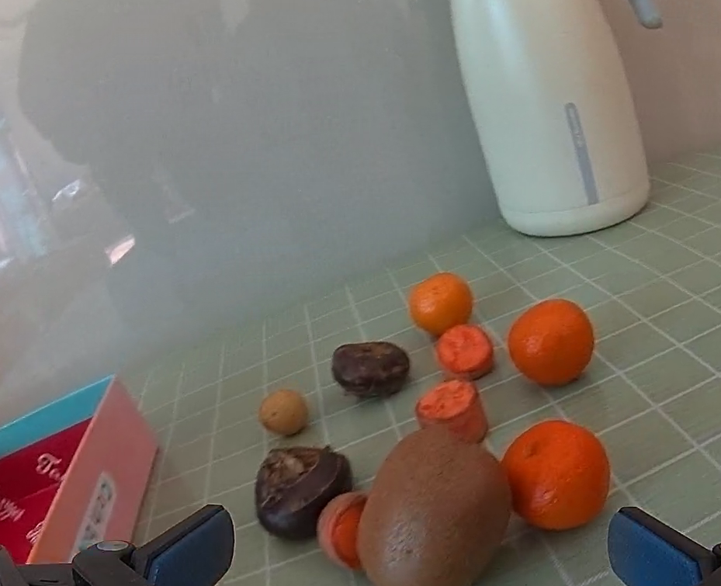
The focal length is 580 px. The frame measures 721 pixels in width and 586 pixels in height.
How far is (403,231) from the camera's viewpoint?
55.2cm

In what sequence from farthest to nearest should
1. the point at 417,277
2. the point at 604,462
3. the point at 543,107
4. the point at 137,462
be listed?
1. the point at 417,277
2. the point at 543,107
3. the point at 137,462
4. the point at 604,462

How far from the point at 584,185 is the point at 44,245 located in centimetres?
49.2

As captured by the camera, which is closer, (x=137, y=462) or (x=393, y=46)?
(x=137, y=462)

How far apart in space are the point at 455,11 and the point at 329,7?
0.13m

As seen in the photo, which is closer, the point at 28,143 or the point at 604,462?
the point at 604,462

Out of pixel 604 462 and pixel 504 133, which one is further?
pixel 504 133

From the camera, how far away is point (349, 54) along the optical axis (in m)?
0.50

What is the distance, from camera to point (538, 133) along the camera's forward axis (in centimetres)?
40.9

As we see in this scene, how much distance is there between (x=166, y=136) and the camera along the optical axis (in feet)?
1.65

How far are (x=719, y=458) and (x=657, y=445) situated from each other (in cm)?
2.9

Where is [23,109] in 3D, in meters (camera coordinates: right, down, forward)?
(-0.326, -0.186, 0.474)

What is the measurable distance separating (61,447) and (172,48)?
0.35 metres

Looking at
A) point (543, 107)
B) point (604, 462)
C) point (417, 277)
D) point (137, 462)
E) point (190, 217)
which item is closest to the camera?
point (604, 462)

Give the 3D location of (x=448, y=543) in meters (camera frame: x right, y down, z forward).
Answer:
(0.027, 0.079, 0.171)

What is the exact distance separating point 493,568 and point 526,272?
0.26m

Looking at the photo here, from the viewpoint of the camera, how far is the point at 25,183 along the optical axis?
1.623 ft

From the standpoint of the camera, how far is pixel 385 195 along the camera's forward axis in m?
0.54

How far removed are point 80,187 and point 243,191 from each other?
6.35 inches

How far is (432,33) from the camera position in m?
0.50

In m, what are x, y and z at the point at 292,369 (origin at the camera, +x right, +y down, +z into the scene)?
(-0.048, 0.053, 0.402)

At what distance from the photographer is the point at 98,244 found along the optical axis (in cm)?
52.2

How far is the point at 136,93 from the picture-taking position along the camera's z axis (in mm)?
486
